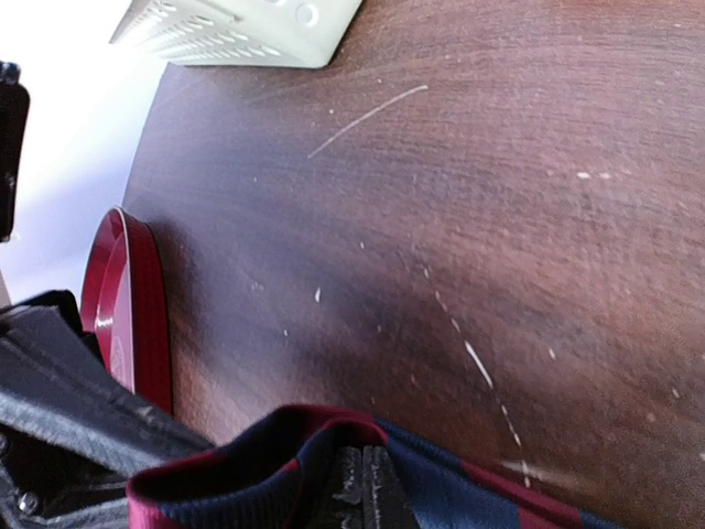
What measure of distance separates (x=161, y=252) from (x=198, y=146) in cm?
7.9

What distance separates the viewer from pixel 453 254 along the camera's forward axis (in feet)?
0.31

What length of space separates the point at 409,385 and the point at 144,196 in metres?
0.30

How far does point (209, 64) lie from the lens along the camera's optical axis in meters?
0.24

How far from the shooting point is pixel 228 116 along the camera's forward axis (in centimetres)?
20.0

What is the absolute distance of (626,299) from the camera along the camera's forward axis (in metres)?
0.06

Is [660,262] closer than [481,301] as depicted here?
Yes

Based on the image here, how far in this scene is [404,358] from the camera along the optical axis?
9.9 centimetres

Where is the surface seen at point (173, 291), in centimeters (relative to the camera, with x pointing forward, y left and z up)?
(21.3, 11.4, -1.8)

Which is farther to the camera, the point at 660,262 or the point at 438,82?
the point at 438,82

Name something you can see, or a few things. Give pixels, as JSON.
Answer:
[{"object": "striped tie", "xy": [463, 496]}]

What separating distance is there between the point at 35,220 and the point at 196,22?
390 mm

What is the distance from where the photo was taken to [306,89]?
0.495 ft

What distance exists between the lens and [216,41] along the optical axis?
0.470ft

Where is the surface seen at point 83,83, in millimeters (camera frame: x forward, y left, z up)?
(324, 323, 211)

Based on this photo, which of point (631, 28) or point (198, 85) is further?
point (198, 85)

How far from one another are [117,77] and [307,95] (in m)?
0.36

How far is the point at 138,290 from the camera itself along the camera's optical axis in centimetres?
20.2
